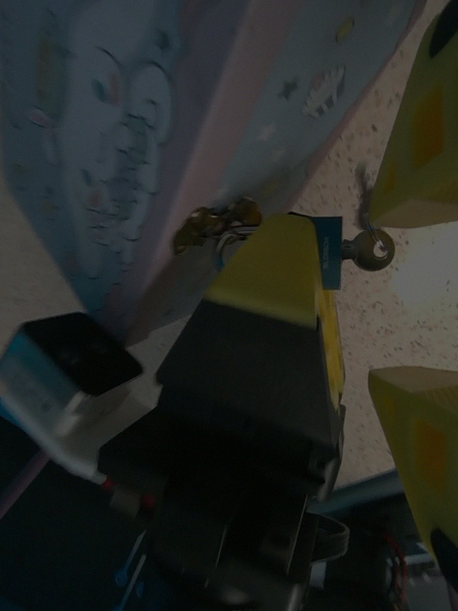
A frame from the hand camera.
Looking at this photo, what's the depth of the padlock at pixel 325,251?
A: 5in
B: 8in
A: 5in
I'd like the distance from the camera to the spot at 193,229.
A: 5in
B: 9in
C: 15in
A: 5in
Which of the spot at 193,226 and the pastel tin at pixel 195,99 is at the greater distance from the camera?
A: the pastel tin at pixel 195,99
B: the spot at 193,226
B: the spot at 193,226
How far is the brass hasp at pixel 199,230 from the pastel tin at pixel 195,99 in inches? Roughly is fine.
2in
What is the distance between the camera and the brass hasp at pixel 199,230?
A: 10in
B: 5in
B: 5in
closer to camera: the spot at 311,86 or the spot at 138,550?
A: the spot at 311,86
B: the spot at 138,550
A: the spot at 311,86
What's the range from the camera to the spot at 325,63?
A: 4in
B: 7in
A: 4in
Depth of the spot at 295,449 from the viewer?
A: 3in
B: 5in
B: 5in
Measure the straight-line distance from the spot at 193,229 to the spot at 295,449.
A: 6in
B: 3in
B: 3in
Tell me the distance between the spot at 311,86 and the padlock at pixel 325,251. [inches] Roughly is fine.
2in
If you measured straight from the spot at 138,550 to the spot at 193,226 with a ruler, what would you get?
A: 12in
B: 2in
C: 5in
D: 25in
D: 25in
